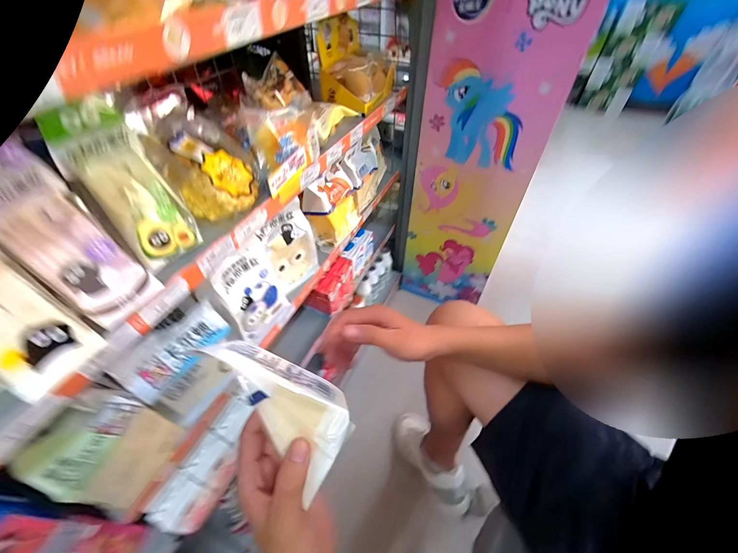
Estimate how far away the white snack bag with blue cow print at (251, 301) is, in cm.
50.8
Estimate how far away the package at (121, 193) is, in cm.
32.5
